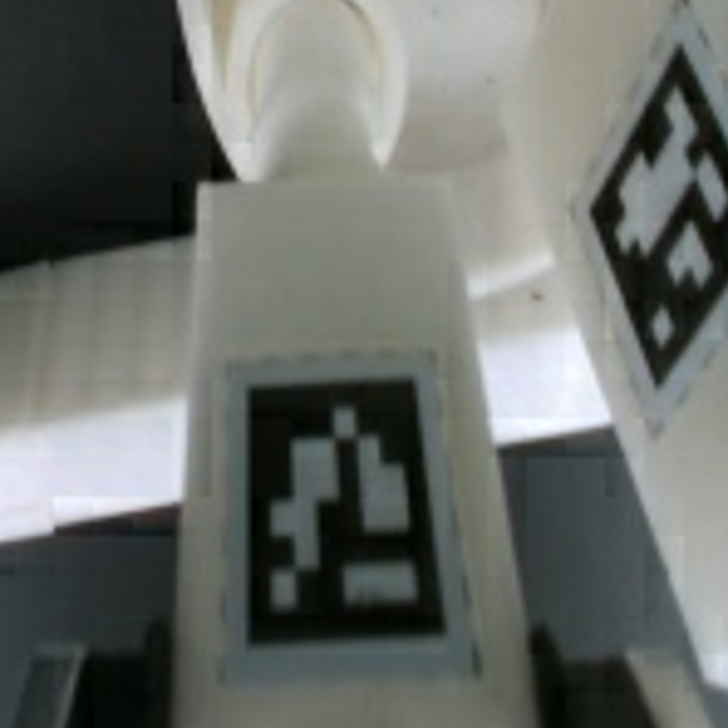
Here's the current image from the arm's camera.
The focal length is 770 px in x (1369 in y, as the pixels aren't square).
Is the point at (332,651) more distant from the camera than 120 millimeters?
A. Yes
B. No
B. No
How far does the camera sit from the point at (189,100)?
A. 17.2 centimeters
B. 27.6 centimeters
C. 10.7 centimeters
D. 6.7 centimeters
A. 17.2 centimeters
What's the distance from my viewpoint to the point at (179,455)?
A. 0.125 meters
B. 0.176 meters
B. 0.176 meters
